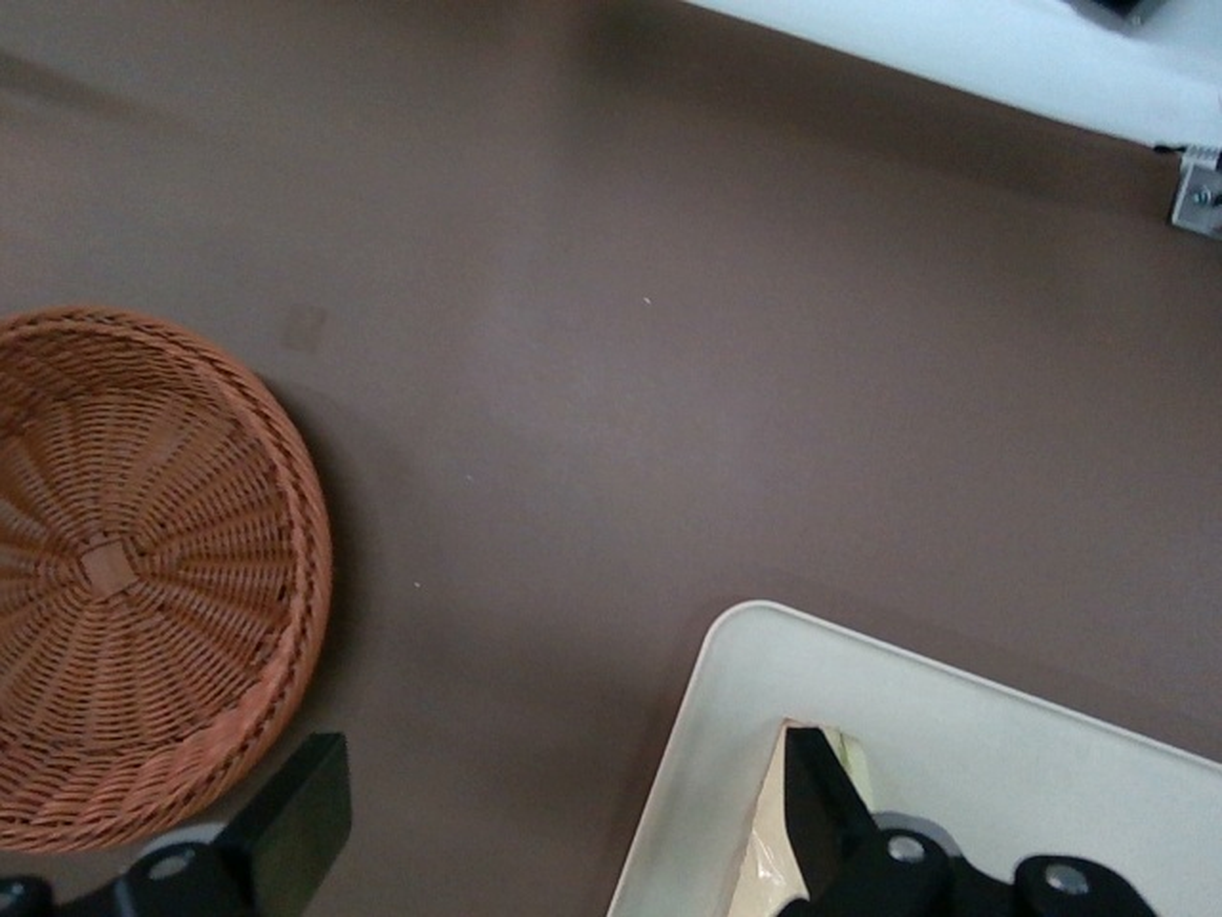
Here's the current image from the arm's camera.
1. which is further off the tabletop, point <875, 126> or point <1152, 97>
Point <1152, 97>.
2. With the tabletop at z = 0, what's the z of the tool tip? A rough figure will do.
Roughly 28cm.
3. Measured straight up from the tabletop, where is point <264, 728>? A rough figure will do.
Roughly 5cm.
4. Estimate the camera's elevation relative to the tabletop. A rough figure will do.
Roughly 45cm.
